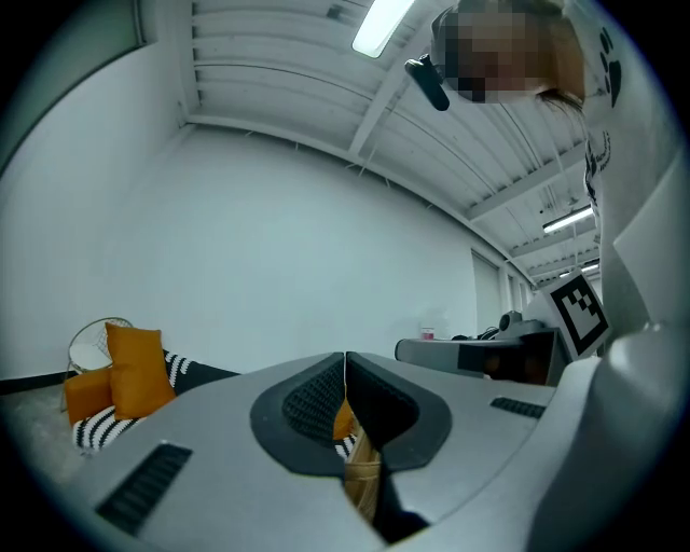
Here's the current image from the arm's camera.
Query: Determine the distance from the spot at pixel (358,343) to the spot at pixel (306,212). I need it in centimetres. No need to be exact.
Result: About 131 cm, straight-line.
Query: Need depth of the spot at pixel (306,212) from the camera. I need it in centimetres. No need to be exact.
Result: Estimated at 150 cm.
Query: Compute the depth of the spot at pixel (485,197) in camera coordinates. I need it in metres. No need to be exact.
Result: 2.03 m from the camera.
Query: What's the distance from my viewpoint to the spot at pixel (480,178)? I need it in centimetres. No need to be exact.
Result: 175 cm, roughly.
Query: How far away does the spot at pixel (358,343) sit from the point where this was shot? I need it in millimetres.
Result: 1373 mm, roughly.
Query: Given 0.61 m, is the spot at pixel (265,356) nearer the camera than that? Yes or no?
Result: No.
